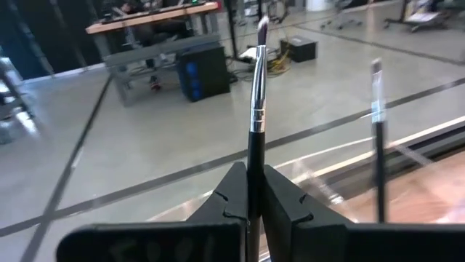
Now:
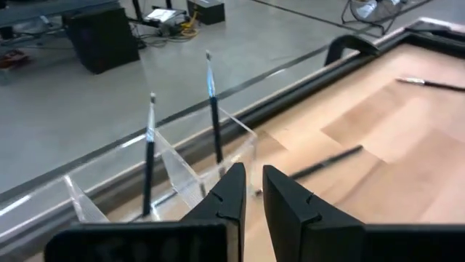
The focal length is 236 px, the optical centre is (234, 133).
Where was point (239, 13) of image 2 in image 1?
[331, 51]
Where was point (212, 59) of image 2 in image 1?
[300, 95]
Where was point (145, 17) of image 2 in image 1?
[240, 55]
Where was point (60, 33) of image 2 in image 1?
[172, 67]
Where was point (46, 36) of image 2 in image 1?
[161, 69]
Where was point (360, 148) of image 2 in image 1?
out of view
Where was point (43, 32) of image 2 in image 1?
[159, 66]
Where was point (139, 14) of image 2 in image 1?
[236, 52]
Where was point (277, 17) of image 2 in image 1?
[376, 55]
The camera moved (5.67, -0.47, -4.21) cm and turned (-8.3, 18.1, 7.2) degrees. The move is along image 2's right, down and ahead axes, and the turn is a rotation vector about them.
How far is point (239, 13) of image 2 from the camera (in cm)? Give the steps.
Same point in image 1: (331, 51)
Lens distortion: small
Corrected for the turn = (331, 51) rotated by (8.3, -18.1, -7.2) degrees = (242, 11)
Parallax in x = 242 − 239 = 3 px, too small to triangulate
Estimated depth ≈ 316.2 cm
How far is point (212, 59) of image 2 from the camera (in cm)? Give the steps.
Same point in image 1: (300, 95)
Lens distortion: small
Corrected for the turn = (300, 95) rotated by (8.3, -18.1, -7.2) degrees = (217, 57)
Parallax in x = 217 − 212 = 5 px, too small to triangulate
Estimated depth ≈ 224.6 cm
